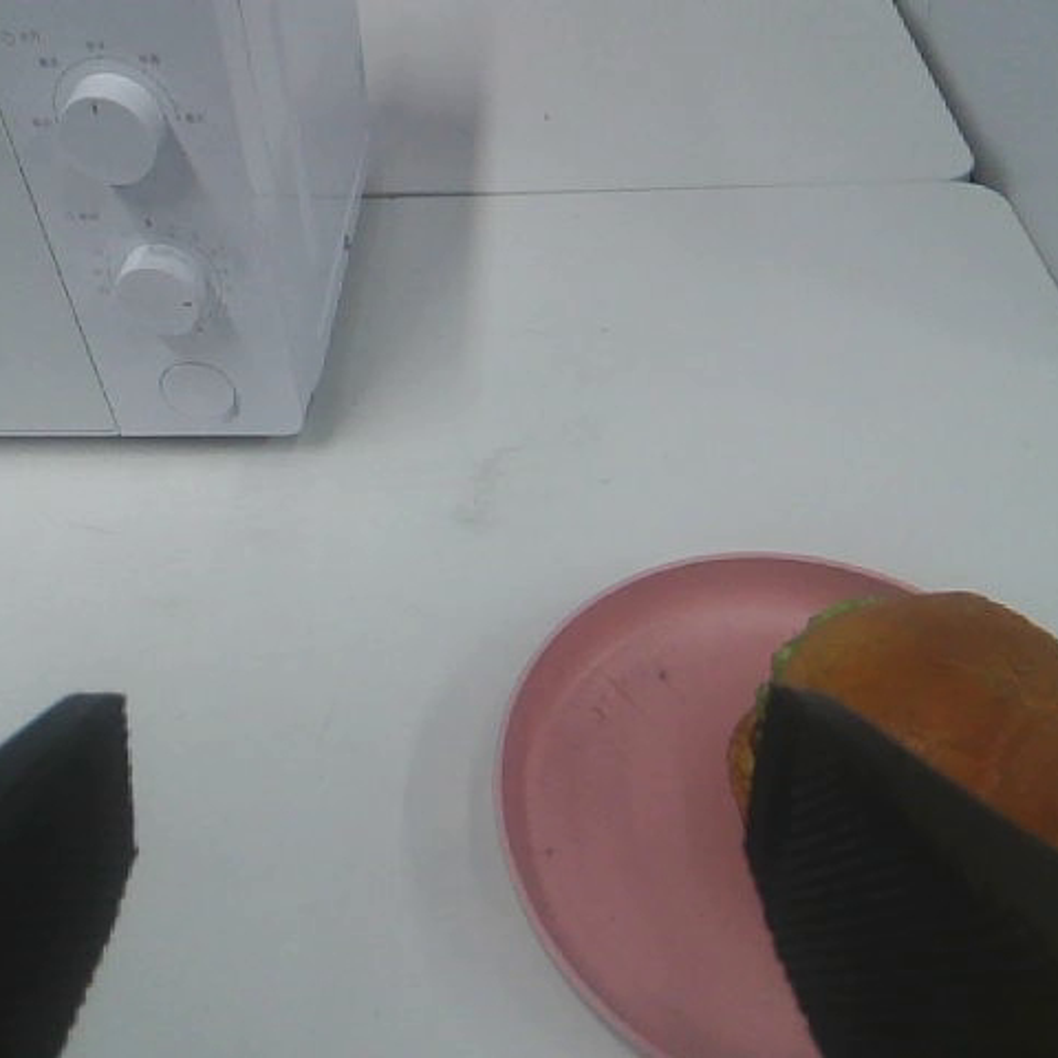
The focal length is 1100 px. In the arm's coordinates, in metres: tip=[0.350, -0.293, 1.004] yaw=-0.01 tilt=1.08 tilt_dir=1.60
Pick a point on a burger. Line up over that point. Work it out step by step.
Burger: at (959, 702)
Going straight down, the gripper lands: below the image
Error right in the image ≈ 0.140 m
Error up in the image ≈ 0.101 m
Image right, in the arm's axes = (cos(yaw), sin(yaw)) = (cos(-0.01), sin(-0.01)) = (1.000, -0.010)
Image up, in the arm's axes = (-sin(yaw), cos(yaw)) = (0.010, 1.000)
Move = error right × image right + error up × image up = 0.140 × (1.000, -0.010) + 0.101 × (0.010, 1.000) = (0.141, 0.100) m
New position = tip + move = (0.350, -0.293) + (0.141, 0.100) = (0.491, -0.193) m
Distance to move = √(0.141² + 0.100²) = 0.173 m
Already lined up (within 0.02 m)? 0.173 ≥ 0.02, so no
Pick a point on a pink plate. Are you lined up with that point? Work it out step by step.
Pink plate: at (627, 772)
Going straight down, the gripper lands: below the image
Error right in the image ≈ 0.059 m
Error up in the image ≈ 0.134 m
Image right, in the arm's axes = (cos(yaw), sin(yaw)) = (cos(-0.01), sin(-0.01)) = (1.000, -0.010)
Image up, in the arm's axes = (-sin(yaw), cos(yaw)) = (0.010, 1.000)
Move = error right × image right + error up × image up = 0.059 × (1.000, -0.010) + 0.134 × (0.010, 1.000) = (0.060, 0.133) m
New position = tip + move = (0.350, -0.293) + (0.060, 0.133) = (0.410, -0.160) m
Distance to move = √(0.060² + 0.133²) = 0.146 m
Lined up (within 0.02 m)? 0.146 ≥ 0.02, so no
